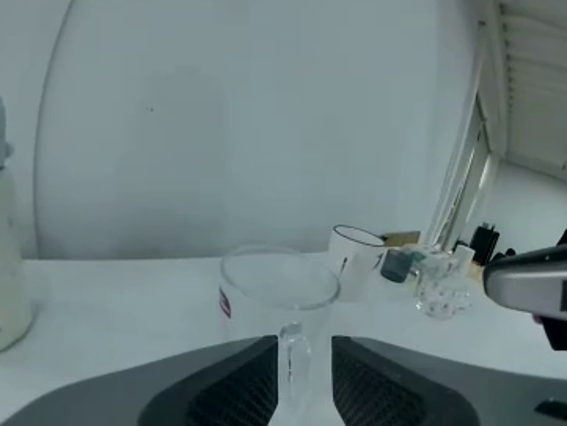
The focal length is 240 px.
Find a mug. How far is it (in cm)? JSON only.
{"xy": [357, 252], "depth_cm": 29.6}
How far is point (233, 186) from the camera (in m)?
0.469
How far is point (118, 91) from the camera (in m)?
0.278
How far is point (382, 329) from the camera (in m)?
0.287
